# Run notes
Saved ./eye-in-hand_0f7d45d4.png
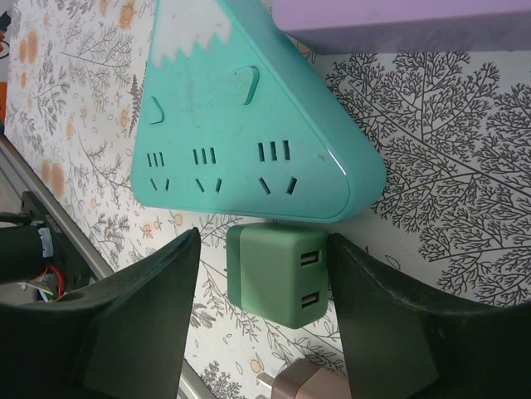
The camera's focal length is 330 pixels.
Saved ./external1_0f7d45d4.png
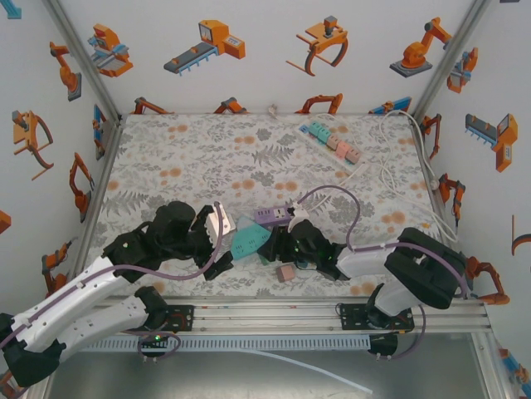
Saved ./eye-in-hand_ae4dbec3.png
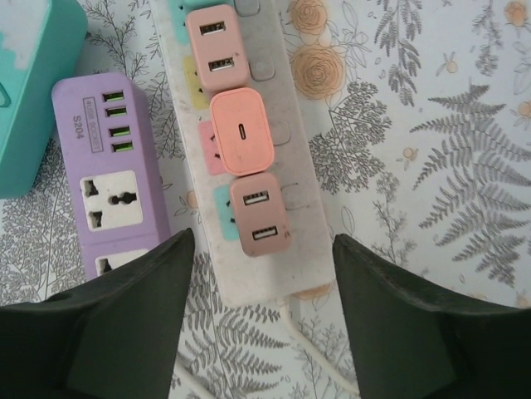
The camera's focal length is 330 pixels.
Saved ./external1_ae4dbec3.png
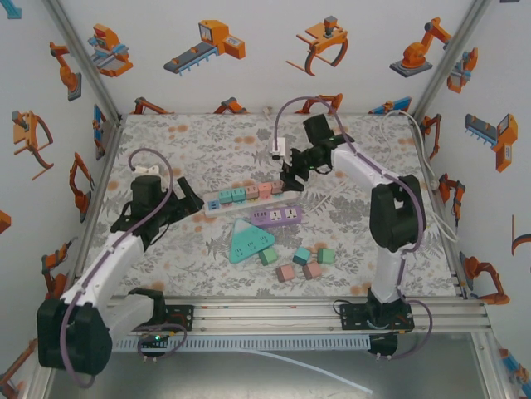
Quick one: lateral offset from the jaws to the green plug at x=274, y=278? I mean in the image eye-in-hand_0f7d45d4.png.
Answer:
right: 0.5cm
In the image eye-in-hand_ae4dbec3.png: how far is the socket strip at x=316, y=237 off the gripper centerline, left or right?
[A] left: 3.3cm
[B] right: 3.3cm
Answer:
[B] right: 3.3cm
